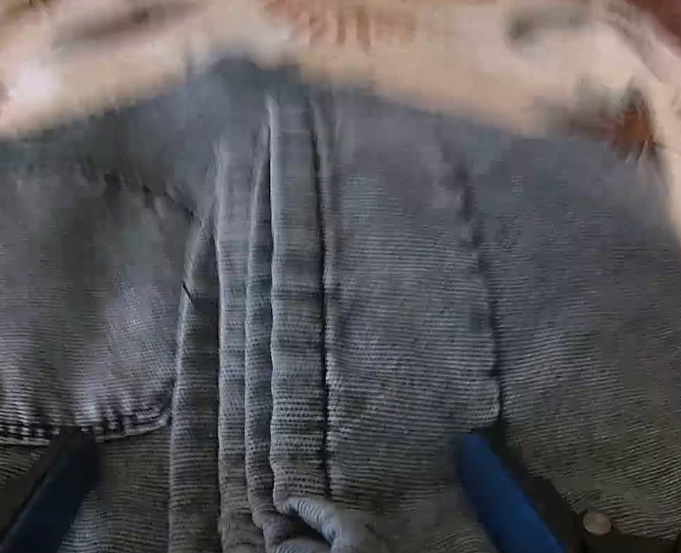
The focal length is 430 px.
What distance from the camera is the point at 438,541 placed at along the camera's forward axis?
0.291 ft

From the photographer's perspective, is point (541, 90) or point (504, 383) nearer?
point (504, 383)

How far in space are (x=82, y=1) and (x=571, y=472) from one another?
1.885 ft

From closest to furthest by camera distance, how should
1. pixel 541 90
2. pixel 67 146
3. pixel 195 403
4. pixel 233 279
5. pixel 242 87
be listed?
pixel 195 403, pixel 233 279, pixel 67 146, pixel 242 87, pixel 541 90

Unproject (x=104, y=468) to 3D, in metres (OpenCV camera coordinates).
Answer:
(-0.060, 0.050, 0.091)

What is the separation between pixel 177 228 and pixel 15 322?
0.217 feet

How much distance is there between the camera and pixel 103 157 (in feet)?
0.515

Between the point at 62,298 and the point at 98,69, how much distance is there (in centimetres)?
20.8

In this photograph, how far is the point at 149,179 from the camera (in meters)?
0.160

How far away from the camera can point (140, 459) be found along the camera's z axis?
0.313ft

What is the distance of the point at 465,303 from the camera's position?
0.131 metres

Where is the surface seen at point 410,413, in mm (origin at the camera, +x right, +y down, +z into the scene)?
(19, 36, 109)

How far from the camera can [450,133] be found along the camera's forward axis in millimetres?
182

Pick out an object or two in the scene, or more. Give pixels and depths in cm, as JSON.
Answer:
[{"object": "cream leaf-print blanket", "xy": [346, 15], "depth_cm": 30.4}, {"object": "grey-blue denim pants", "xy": [261, 318], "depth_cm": 11.8}]

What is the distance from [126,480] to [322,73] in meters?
0.237

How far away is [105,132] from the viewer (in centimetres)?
16.6

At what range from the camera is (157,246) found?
140 millimetres
